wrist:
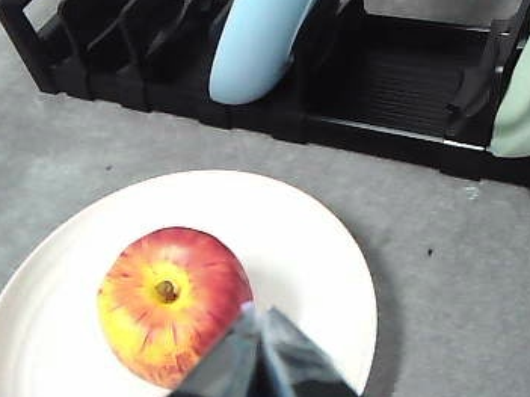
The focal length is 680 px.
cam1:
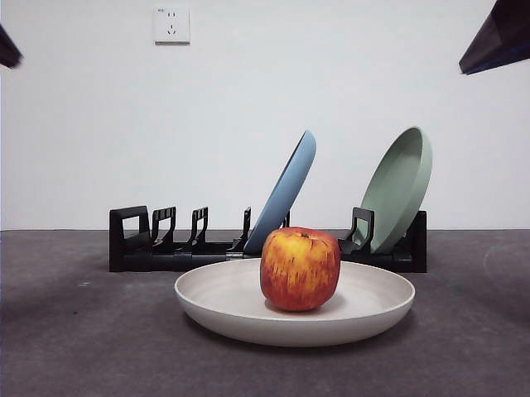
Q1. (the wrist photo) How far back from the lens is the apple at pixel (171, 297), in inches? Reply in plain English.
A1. Its depth is about 11.7 inches.

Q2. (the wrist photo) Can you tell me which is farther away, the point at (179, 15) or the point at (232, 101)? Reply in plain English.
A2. The point at (179, 15) is deeper.

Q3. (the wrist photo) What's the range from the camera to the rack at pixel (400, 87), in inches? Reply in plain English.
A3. About 17.2 inches.

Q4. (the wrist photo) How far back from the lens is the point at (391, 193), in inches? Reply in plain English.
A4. Roughly 15.3 inches from the viewpoint.

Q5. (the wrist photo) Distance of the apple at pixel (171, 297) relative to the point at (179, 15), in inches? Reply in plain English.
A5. Just about 10.5 inches.

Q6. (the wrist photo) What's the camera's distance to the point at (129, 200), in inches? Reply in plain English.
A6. I'd estimate 15.4 inches.

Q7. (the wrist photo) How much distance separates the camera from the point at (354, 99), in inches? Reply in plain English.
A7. 17.3 inches from the camera.

